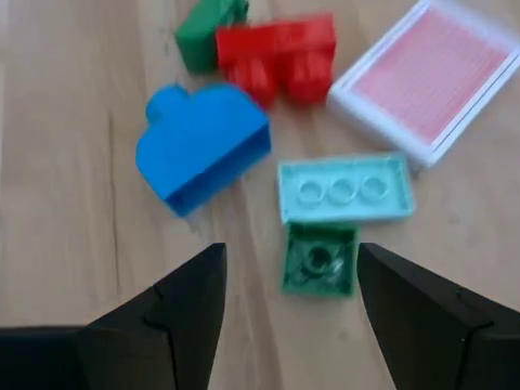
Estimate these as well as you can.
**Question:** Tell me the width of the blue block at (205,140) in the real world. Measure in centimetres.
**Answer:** Best guess: 6.3 cm.

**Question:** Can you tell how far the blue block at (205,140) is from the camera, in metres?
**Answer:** Around 0.166 m.

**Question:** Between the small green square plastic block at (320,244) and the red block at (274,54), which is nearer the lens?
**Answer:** Closer: the small green square plastic block

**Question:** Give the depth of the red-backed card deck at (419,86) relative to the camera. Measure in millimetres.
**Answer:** 182 mm or so.

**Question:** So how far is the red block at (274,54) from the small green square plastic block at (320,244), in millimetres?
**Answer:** Around 101 mm, point to point.

